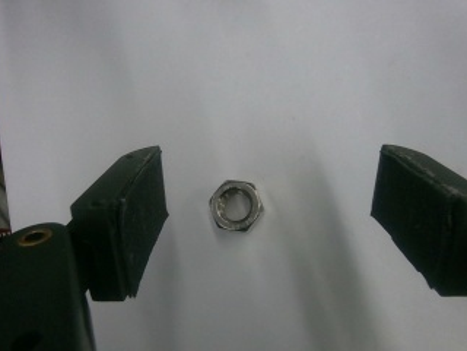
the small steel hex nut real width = 0.021 meters
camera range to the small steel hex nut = 0.133 meters
